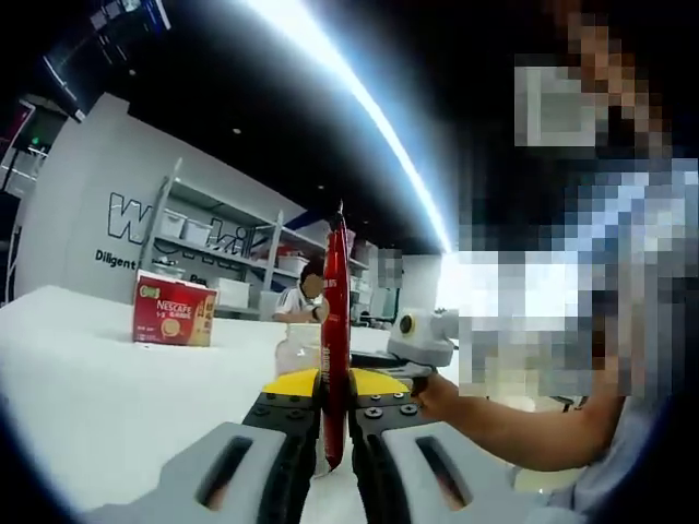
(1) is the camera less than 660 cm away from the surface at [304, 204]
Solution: yes
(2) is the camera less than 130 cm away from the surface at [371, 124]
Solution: no
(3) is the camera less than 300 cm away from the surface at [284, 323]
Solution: yes
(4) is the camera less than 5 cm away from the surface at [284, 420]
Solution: no
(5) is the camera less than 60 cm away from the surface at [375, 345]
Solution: no
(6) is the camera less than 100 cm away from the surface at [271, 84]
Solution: no
